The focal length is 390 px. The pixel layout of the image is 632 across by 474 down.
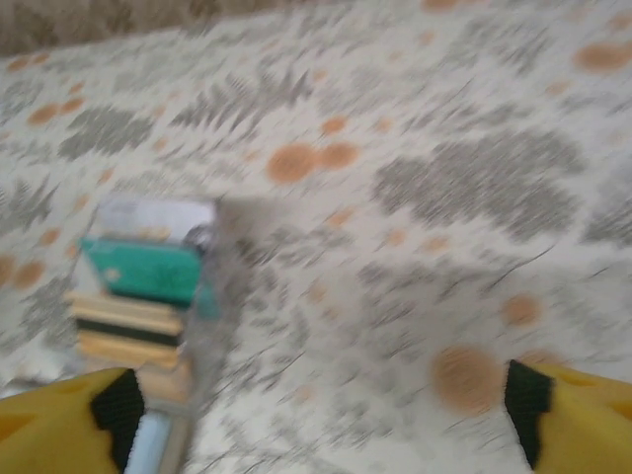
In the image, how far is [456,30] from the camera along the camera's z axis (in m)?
0.392

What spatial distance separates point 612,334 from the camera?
21.4 centimetres

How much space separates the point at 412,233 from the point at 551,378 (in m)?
0.202

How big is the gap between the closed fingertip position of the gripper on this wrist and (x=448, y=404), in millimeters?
152

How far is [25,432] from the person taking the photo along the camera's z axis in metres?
0.067

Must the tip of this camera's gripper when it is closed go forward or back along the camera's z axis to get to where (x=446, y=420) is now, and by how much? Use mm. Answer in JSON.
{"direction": "forward", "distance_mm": 117}

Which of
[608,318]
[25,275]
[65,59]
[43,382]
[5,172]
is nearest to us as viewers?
[608,318]

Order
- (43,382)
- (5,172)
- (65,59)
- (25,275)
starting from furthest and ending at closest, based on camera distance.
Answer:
(65,59), (5,172), (25,275), (43,382)

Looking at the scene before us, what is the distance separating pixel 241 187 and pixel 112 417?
0.270 meters

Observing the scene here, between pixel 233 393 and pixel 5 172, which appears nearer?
pixel 233 393

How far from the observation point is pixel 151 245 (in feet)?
0.788

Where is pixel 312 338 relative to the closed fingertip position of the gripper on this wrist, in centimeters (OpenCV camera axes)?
(-0.5, 3.1, 15.8)

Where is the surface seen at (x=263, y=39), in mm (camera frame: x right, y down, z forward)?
(-67, -237, 462)

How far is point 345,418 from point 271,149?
23.7 centimetres

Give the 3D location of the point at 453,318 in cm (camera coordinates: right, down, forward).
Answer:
(8.4, 5.1, 23.8)

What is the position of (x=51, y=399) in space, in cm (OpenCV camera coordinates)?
(-5.3, 3.2, 7.6)

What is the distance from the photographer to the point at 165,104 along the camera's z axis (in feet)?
1.427

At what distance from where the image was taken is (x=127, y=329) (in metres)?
0.237

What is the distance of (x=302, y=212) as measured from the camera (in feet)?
1.013

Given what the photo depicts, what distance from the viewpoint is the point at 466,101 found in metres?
0.335

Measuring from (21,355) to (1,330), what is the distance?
3.7cm

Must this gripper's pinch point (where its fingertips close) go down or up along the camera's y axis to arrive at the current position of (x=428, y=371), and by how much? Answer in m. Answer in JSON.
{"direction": "down", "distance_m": 0.044}

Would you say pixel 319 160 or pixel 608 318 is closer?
pixel 608 318

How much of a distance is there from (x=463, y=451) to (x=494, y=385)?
0.039 m

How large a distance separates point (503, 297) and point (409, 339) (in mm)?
64

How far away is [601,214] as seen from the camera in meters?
0.253

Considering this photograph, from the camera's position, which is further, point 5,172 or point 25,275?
point 5,172
